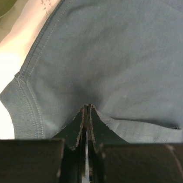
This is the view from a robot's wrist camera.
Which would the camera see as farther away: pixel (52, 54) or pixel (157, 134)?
pixel (157, 134)
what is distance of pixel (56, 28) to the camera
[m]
0.175
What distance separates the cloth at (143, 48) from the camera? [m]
0.200
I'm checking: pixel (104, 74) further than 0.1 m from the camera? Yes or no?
yes
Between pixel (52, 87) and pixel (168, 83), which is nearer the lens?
pixel (52, 87)
